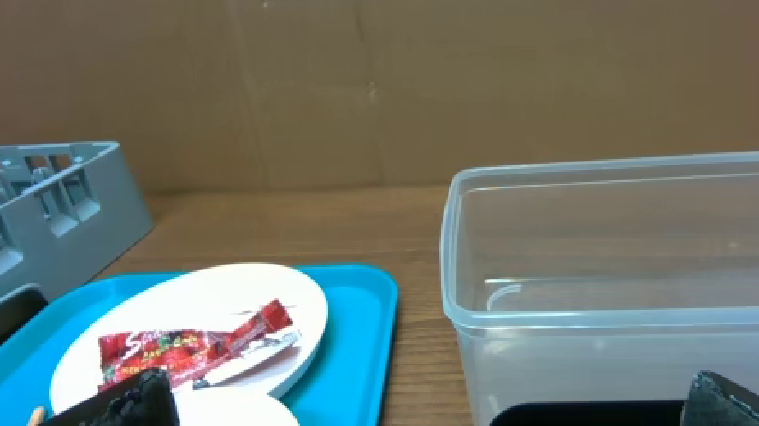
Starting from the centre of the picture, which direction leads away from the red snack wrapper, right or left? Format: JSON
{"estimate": "right"}

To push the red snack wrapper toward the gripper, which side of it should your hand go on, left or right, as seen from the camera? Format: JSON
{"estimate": "left"}

